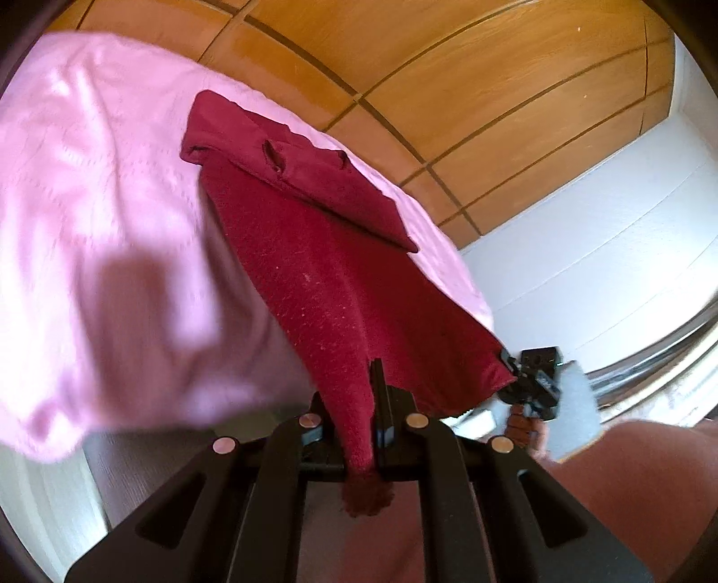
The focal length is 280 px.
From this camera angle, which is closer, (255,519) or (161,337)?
(255,519)

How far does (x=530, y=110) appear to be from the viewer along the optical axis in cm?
60.7

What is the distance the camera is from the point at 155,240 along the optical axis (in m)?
0.150

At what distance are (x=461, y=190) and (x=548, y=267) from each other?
579 mm

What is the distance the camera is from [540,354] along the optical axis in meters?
0.374

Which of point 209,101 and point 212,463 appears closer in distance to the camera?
point 212,463

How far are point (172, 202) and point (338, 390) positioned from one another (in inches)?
7.68

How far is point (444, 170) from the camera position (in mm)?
820

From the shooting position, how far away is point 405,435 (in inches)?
3.03

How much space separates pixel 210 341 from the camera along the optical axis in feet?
0.509

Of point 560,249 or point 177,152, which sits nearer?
point 177,152

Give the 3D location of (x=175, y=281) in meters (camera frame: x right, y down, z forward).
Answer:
(-0.120, -0.012, 0.153)

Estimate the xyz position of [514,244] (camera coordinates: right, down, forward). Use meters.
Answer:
(0.757, -0.273, 1.173)

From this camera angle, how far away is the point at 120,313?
4.52 inches

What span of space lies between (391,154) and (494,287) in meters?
0.842

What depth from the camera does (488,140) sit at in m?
0.721

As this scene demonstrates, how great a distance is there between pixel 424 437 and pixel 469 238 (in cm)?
132.6

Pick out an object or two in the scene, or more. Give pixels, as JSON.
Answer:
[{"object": "pink bedspread", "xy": [90, 189]}, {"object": "red garment", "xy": [332, 278]}]
